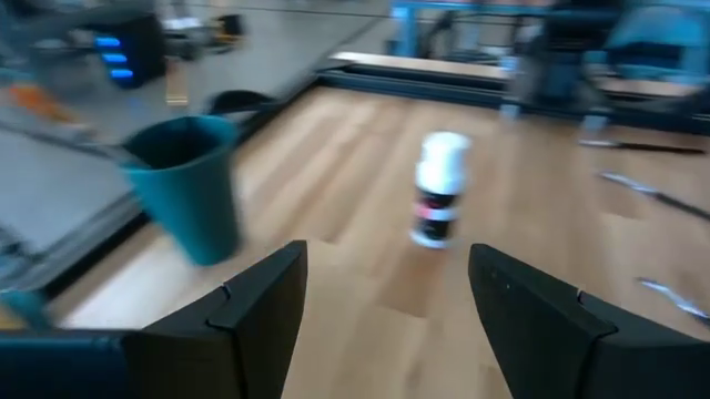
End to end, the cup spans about 0.106 m.
